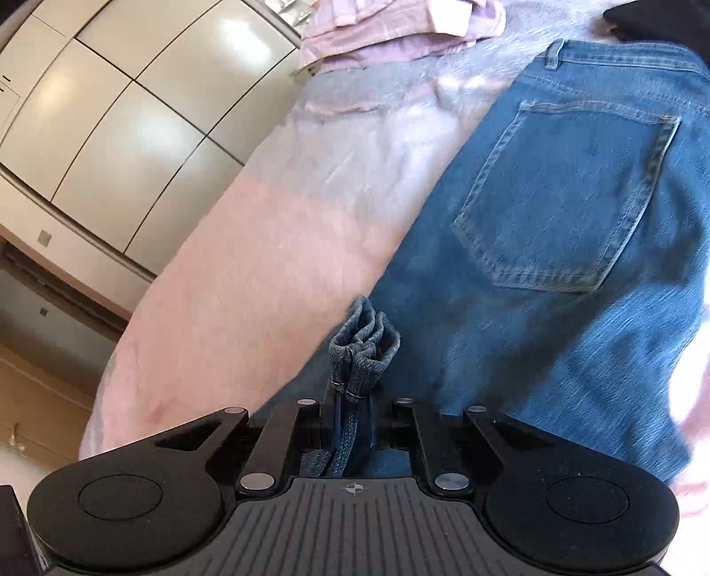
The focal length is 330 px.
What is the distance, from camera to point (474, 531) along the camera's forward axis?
0.145ft

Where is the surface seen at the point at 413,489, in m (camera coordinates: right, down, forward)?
(0.010, 0.035, 0.057)

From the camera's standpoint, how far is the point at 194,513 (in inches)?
1.77

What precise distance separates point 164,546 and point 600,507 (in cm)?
7.7

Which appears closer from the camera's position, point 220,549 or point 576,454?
point 220,549

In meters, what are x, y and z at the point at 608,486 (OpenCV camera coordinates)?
(0.051, 0.037, 0.046)

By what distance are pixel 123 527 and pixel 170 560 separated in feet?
0.039

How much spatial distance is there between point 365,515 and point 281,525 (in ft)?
0.049

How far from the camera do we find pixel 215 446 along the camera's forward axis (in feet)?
0.224

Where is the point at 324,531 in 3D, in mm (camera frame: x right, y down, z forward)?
(-6, 37, 46)

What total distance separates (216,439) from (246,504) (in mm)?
26

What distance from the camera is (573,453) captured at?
0.197 ft

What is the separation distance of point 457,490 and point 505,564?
21 mm

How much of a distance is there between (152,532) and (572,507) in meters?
0.075

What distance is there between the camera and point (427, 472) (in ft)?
0.204

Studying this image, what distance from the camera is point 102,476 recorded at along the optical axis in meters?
0.047

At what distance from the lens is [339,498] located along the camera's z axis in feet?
0.179

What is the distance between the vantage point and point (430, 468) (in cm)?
6.3

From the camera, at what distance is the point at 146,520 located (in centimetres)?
4.0
